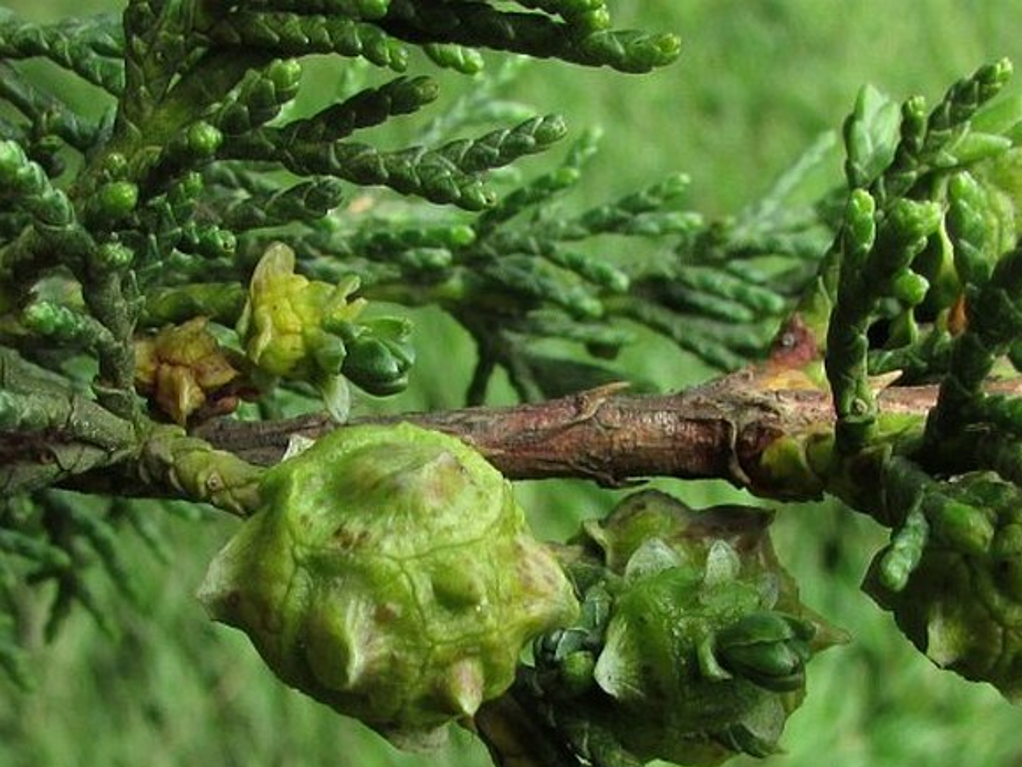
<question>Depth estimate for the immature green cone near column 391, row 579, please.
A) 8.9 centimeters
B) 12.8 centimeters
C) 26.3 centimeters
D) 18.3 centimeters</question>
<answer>A</answer>
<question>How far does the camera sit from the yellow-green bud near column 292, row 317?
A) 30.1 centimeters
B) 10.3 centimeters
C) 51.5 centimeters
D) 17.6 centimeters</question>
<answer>B</answer>
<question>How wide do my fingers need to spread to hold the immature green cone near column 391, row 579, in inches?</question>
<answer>0.5 inches</answer>
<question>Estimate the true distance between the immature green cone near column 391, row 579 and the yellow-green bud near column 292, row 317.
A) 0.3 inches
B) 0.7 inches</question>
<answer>B</answer>
